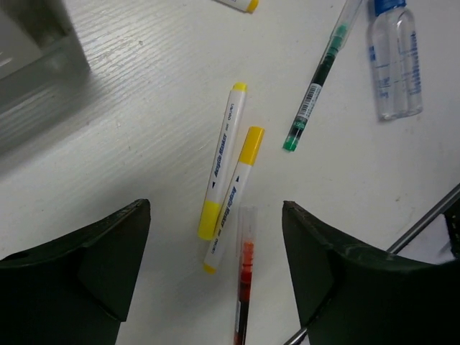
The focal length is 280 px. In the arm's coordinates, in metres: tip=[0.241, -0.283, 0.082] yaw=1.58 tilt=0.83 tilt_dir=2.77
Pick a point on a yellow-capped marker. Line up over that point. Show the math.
Yellow-capped marker: at (227, 221)
Going straight down, the gripper lands at: (183, 186)
Offset right in the picture ≈ 0.036 m
Offset up in the picture ≈ -0.030 m
Picture right, in the arm's axes = (cos(yaw), sin(yaw)) = (cos(1.58), sin(1.58)) = (-0.009, 1.000)
Picture up, in the arm's axes = (-sin(yaw), cos(yaw)) = (-1.000, -0.009)
Move = offset right · picture right + offset up · picture up = 0.036 · (-0.009, 1.000) + (-0.030) · (-1.000, -0.009) = (0.030, 0.036) m
New position = tip + move = (0.241, -0.283) + (0.030, 0.036) = (0.271, -0.247) m
Distance to move = √(0.030² + 0.036²) = 0.047 m
Already lined up (within 0.02 m)? 0.047 ≥ 0.02, so no
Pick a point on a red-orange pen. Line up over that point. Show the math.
Red-orange pen: at (248, 213)
Going straight down, the gripper lands at: (183, 186)
Offset right in the picture ≈ 0.055 m
Offset up in the picture ≈ -0.027 m
Picture right, in the arm's axes = (cos(yaw), sin(yaw)) = (cos(1.58), sin(1.58)) = (-0.009, 1.000)
Picture up, in the arm's axes = (-sin(yaw), cos(yaw)) = (-1.000, -0.009)
Move = offset right · picture right + offset up · picture up = 0.055 · (-0.009, 1.000) + (-0.027) · (-1.000, -0.009) = (0.027, 0.055) m
New position = tip + move = (0.241, -0.283) + (0.027, 0.055) = (0.268, -0.228) m
Distance to move = √(0.027² + 0.055²) = 0.061 m
Already lined up (within 0.02 m)? 0.061 ≥ 0.02, so no
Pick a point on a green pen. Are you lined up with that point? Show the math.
Green pen: at (346, 21)
Going straight down, the gripper lands at: (183, 186)
Offset right in the picture ≈ 0.140 m
Offset up in the picture ≈ 0.135 m
Picture right, in the arm's axes = (cos(yaw), sin(yaw)) = (cos(1.58), sin(1.58)) = (-0.009, 1.000)
Picture up, in the arm's axes = (-sin(yaw), cos(yaw)) = (-1.000, -0.009)
Move = offset right · picture right + offset up · picture up = 0.140 · (-0.009, 1.000) + 0.135 · (-1.000, -0.009) = (-0.136, 0.139) m
New position = tip + move = (0.241, -0.283) + (-0.136, 0.139) = (0.105, -0.144) m
Distance to move = √((-0.136)² + 0.139²) = 0.194 m
Lined up (within 0.02 m)? 0.194 ≥ 0.02, so no
